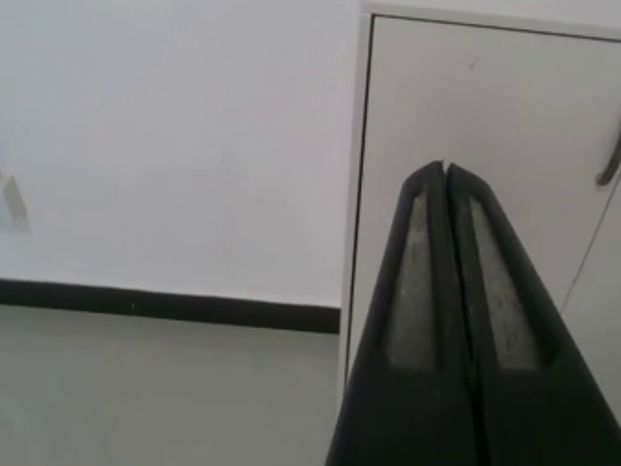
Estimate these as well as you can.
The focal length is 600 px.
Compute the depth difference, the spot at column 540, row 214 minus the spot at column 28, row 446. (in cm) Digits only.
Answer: -44.6
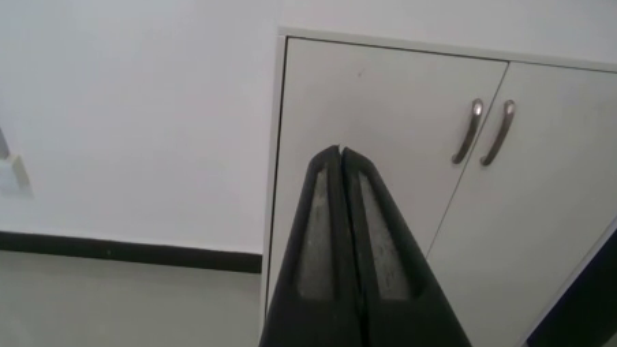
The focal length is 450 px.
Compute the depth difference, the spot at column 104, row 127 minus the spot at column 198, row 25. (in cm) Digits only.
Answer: 12.0
